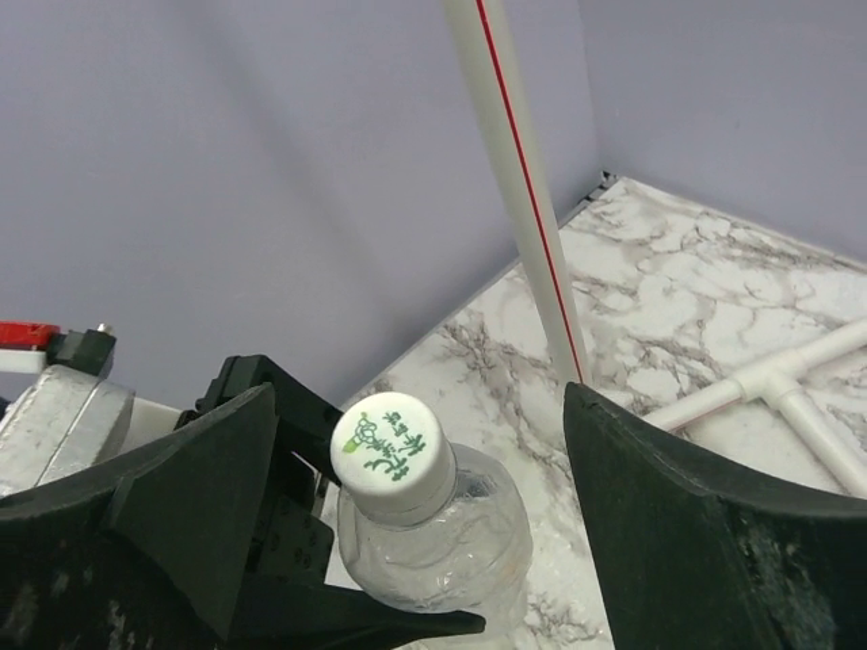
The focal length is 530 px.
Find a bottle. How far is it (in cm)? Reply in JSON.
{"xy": [435, 540], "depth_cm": 16.7}
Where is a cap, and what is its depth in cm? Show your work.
Position in the image: (393, 457)
Endpoints: (343, 485), (443, 434)
Size in the image = sqrt((443 - 343)^2 + (485 - 434)^2) = 112 px
Actual size: about 3.0 cm
Distance = focal length * actual size / size in the image = 530 * 3.0 / 112 = 14.2 cm
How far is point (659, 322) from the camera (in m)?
0.625
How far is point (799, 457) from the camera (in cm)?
48.8
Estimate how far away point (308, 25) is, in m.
0.485
